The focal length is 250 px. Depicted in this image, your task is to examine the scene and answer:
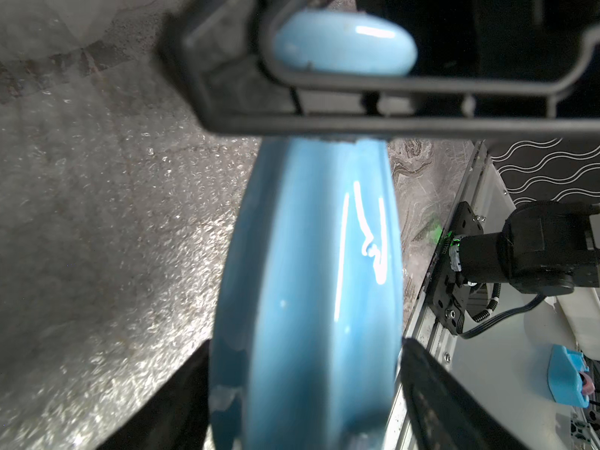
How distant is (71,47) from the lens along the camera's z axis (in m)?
0.166

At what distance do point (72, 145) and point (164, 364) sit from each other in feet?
0.450

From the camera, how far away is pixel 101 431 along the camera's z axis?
0.481 feet

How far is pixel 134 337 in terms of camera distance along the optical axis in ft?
0.526

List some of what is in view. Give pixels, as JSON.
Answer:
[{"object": "vase", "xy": [310, 273]}]

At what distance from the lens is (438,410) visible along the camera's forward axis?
0.071 m

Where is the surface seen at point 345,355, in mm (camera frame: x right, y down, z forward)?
(13, 33, 69)

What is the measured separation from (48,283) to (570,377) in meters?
0.767

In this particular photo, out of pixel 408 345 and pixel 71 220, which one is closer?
pixel 408 345

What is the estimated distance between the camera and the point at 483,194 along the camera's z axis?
461mm

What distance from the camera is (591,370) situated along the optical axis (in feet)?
1.951

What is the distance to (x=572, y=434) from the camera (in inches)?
19.48

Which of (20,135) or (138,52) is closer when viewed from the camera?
(20,135)

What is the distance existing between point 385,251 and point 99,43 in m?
0.226

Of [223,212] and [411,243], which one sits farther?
[411,243]

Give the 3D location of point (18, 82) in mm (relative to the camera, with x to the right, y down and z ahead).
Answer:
(-160, -77, 151)

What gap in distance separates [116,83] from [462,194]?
0.474m

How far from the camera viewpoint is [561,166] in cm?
45.1
